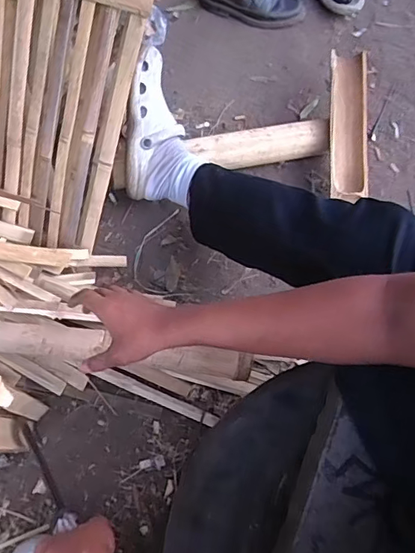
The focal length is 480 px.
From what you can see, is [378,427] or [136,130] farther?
[136,130]

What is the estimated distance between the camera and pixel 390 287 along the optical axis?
1.495ft

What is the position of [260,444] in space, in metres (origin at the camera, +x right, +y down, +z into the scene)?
(0.067, 0.214, 0.617)

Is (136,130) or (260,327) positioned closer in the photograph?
(260,327)

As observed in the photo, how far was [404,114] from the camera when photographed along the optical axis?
1.170 meters

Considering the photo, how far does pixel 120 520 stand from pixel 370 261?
0.541 meters

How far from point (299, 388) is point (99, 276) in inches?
17.27

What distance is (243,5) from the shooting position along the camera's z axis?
3.896ft

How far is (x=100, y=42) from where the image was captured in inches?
27.36

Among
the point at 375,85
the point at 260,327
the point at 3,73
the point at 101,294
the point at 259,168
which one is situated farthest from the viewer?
the point at 375,85

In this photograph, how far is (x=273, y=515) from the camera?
23.96 inches

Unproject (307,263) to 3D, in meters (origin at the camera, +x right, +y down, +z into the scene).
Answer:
(0.135, -0.018, 0.653)

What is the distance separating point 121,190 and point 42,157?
0.221 m

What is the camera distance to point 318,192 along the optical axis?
1067mm

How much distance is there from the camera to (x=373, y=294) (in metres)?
0.464

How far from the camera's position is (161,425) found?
81.7 centimetres

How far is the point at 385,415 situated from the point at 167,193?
0.532m

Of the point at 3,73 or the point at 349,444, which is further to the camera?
the point at 3,73

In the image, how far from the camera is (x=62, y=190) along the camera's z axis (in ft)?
2.657

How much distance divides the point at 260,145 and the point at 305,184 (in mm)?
145

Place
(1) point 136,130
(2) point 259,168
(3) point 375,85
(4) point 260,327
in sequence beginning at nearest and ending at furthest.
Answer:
(4) point 260,327 < (1) point 136,130 < (2) point 259,168 < (3) point 375,85

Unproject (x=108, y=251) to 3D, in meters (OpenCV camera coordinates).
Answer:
(-0.195, -0.050, 0.931)

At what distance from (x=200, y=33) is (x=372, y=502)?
1120 millimetres
